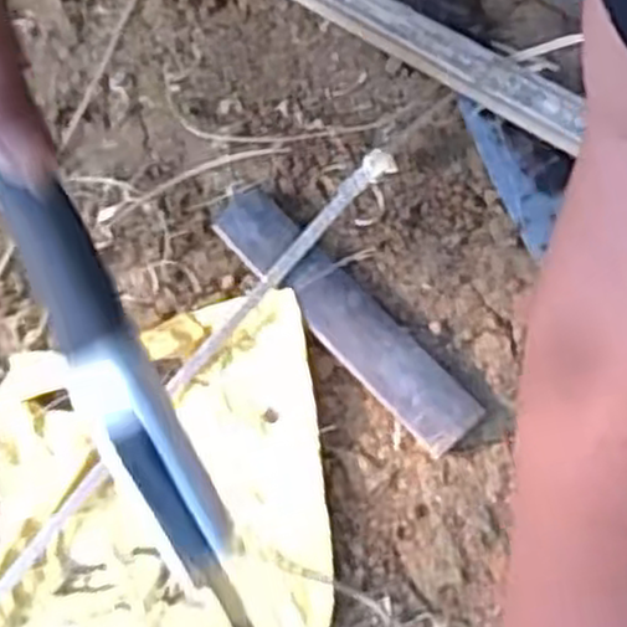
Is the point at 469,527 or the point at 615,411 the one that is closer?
the point at 615,411

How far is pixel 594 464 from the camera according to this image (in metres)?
0.237

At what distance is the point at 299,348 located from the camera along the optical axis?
0.474 metres

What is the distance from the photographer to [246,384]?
0.476 metres

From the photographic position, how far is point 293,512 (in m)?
0.459

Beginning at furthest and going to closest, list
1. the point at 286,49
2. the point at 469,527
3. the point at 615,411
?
the point at 286,49
the point at 469,527
the point at 615,411

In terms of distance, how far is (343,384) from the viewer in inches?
18.77

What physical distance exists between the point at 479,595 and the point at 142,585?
0.513ft

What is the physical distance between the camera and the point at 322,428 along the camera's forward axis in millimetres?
471

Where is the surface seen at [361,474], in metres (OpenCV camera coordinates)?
(0.024, 0.076, 0.464)

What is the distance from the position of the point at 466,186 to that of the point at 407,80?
7.2cm

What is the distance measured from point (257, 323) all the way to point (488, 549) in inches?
6.05

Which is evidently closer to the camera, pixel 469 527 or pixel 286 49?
pixel 469 527

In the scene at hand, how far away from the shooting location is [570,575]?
0.267 metres

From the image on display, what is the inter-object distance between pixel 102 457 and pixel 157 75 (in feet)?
0.687

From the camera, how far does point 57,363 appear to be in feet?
1.631

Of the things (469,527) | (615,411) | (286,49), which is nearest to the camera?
(615,411)

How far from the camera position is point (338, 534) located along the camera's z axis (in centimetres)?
46.0

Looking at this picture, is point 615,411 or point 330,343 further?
point 330,343

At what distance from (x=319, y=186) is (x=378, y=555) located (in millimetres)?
188

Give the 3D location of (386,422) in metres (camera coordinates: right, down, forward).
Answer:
(0.037, 0.052, 0.470)

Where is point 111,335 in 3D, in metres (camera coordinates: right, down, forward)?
(-0.065, 0.007, 0.326)

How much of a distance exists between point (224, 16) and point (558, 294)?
358mm
